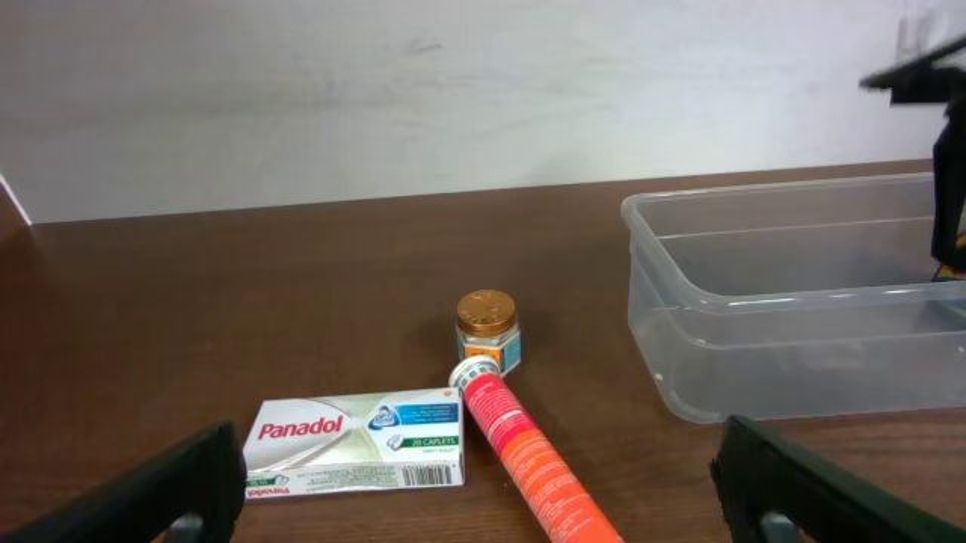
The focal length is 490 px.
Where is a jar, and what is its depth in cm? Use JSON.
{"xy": [488, 326], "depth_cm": 31.6}
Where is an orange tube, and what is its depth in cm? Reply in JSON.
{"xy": [518, 436], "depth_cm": 26.1}
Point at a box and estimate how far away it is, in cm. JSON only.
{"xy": [364, 442], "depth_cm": 26.5}
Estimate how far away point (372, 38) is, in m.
0.532
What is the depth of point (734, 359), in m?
0.257
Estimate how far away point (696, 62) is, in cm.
55.6
